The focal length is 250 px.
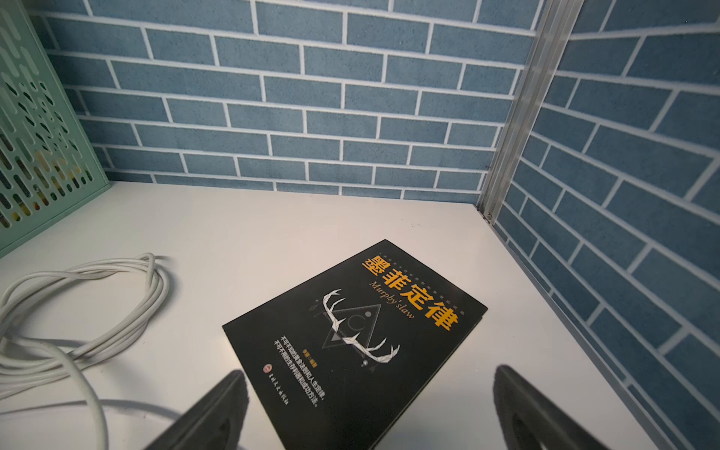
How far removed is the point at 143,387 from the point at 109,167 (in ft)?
1.495

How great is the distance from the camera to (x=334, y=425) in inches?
6.64

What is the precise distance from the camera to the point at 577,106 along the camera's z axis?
347 millimetres

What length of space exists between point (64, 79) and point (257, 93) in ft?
0.928

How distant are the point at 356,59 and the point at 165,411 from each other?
440mm

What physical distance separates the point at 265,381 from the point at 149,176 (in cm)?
47.7

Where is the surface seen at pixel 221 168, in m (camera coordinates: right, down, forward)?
(-0.267, -0.112, 0.472)

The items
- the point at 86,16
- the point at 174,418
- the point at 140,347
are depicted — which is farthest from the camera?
the point at 86,16

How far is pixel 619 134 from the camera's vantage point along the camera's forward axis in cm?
29.4

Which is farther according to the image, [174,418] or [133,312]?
[133,312]

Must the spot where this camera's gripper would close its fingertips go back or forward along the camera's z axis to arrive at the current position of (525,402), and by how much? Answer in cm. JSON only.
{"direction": "back", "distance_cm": 2.0}

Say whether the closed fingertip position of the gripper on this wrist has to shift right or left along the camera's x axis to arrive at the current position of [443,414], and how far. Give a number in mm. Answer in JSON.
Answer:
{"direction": "right", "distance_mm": 59}

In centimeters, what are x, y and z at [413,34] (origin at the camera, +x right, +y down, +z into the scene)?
(7.4, -27.3, 37.3)

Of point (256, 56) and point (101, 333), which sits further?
point (256, 56)

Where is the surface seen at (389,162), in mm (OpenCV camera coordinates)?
(49, -123, 474)

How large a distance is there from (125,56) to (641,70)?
26.22 inches

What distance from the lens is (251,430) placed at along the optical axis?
173 mm

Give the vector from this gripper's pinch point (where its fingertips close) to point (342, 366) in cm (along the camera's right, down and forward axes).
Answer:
(-1.8, 4.9, 10.5)

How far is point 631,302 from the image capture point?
276mm

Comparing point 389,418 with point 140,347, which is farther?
point 140,347

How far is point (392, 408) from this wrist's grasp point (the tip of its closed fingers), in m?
0.111

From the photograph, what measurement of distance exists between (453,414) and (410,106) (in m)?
0.402

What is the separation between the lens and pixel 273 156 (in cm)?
46.4

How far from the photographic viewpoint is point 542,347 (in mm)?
250

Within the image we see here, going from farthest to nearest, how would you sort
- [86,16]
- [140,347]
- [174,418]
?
[86,16]
[140,347]
[174,418]

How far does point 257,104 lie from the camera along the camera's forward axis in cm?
41.7

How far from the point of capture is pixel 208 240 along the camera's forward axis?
33.5 centimetres
